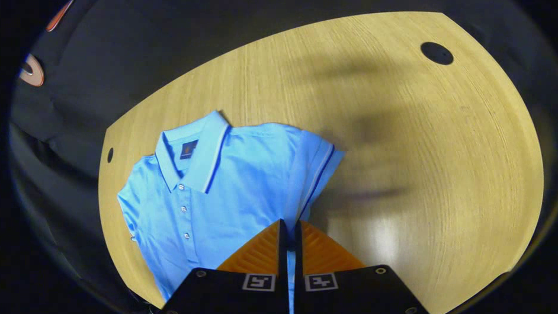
Operator: How much distance separates the camera from the table located at (x=439, y=160)? Measure in mm.
Robot: 147 mm
